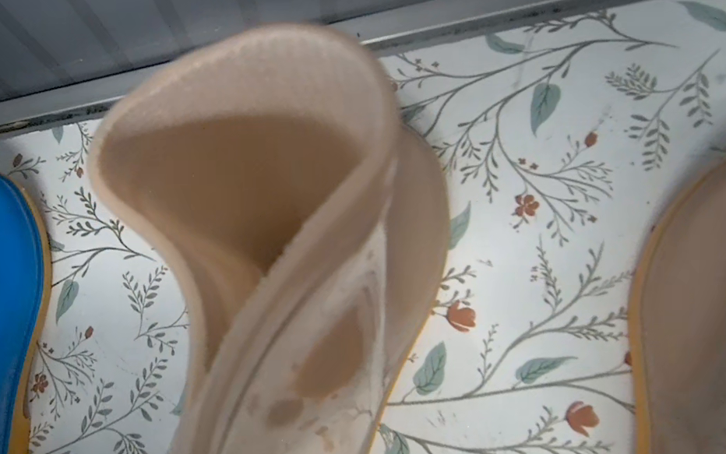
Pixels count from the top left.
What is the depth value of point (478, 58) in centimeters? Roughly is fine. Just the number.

39

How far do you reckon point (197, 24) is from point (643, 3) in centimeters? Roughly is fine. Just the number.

28

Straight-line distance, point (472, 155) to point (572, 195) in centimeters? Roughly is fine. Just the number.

6

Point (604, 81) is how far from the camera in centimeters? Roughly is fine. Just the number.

38

